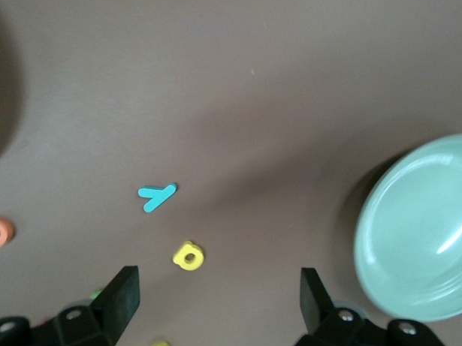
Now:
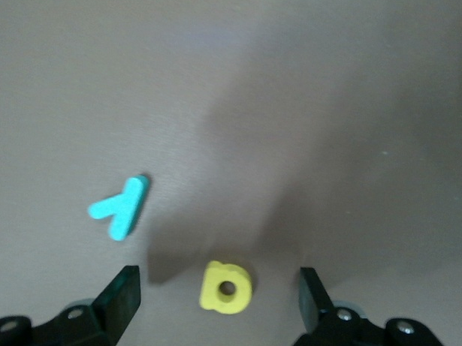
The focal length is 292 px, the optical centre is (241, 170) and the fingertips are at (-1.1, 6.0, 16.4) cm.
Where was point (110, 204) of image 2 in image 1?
[152, 192]
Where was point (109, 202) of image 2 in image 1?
[152, 191]
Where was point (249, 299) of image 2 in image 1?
[201, 264]
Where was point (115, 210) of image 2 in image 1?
[153, 196]
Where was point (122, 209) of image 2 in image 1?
[158, 196]
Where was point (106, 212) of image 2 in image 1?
[148, 195]
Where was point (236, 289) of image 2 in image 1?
[195, 258]
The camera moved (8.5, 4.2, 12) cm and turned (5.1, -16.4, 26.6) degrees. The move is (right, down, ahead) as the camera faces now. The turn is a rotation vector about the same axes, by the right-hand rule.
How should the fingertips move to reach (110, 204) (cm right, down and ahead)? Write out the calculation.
Same point in image 1: (152, 192)
Lens distortion: small
Without the rotation = (152, 192) rotated by (-5.1, 16.4, -26.6) degrees = (259, 234)
Parallax in x = 259 - 110 = 149 px
Pixels from centre = 259 - 241 = 18 px
Depth = (focal length * move right - pixels from centre * move ahead) / parallax = (292 * 8.5 - 18 * 12) / 149 = (2482 - 216) / 149 = 2266 / 149 = 15.2 cm
Right of the camera = (x - centre x) * depth / focal length = (110 - 241) * 15.2 / 292 = -6.8 cm
Down from the camera = (y - centre y) * depth / focal length = (204 - 170) * 15.2 / 292 = 1.8 cm
Offset = (right, down, depth) - fingertips = (-6.8, 1.8, 15.2) - (-1.1, 6.0, 16.4) = (-5.7, -4.2, -1.2) cm
Is that point where the fingertips would close? no
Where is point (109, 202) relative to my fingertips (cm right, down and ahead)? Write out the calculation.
Same point in image 1: (152, 191)
Lens distortion: small
Without the rotation = (152, 191) rotated by (-5.1, 16.4, -26.6) degrees = (259, 233)
Parallax in x = 259 - 109 = 150 px
Pixels from centre = 259 - 241 = 18 px
Depth = (focal length * move right - pixels from centre * move ahead) / parallax = (292 * 8.5 - 18 * 12) / 150 = (2482 - 216) / 150 = 2266 / 150 = 15.1 cm
Right of the camera = (x - centre x) * depth / focal length = (109 - 241) * 15.1 / 292 = -6.8 cm
Down from the camera = (y - centre y) * depth / focal length = (202 - 170) * 15.1 / 292 = 1.7 cm
Offset = (right, down, depth) - fingertips = (-6.8, 1.7, 15.1) - (-1.1, 6.0, 16.4) = (-5.7, -4.3, -1.3) cm
Is that point where the fingertips would close? no
